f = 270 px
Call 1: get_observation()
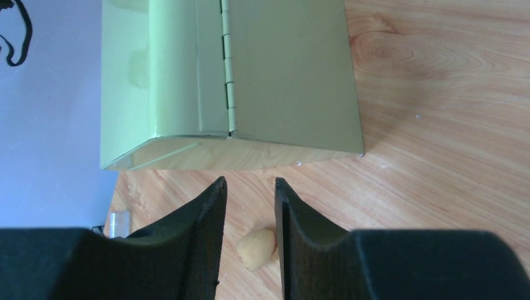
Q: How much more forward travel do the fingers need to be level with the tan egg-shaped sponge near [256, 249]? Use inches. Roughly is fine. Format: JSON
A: {"value_in": 1}
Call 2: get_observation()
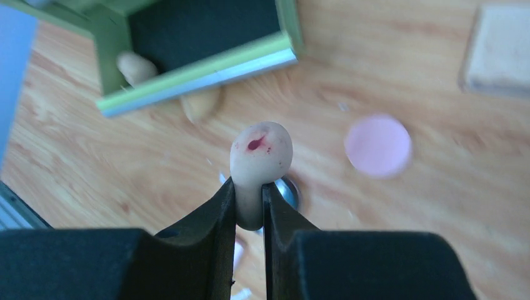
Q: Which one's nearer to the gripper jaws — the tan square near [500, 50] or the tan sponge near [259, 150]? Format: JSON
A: {"value": "tan sponge"}
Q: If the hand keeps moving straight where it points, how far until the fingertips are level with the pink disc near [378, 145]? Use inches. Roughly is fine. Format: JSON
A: {"value_in": 3}
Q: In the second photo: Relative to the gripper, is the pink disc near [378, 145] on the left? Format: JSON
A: {"value": false}
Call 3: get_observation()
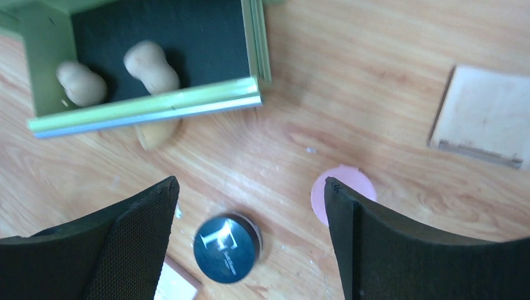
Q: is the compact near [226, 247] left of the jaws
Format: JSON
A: {"value": true}
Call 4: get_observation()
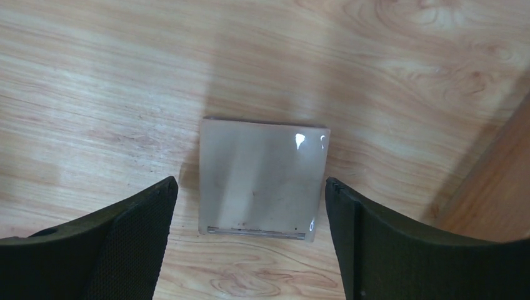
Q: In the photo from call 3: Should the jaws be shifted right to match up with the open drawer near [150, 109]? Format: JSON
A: {"value": false}
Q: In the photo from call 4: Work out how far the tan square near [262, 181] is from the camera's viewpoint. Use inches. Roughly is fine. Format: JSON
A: {"value_in": 6}
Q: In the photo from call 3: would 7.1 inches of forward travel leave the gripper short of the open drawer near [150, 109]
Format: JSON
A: {"value": false}
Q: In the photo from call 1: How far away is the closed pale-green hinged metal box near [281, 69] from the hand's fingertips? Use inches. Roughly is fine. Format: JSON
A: {"value_in": 3}
